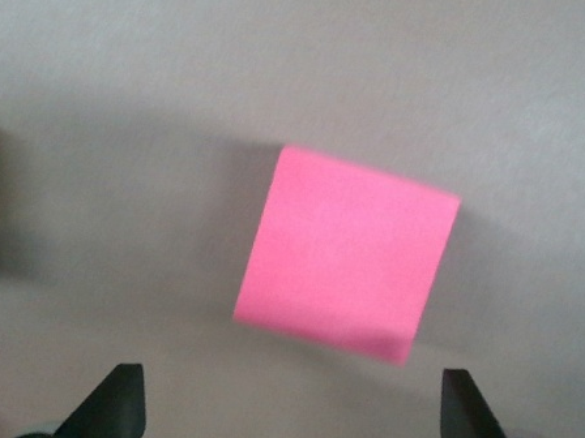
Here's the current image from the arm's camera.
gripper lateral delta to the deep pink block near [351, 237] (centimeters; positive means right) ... 1.9
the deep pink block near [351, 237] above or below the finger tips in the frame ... above
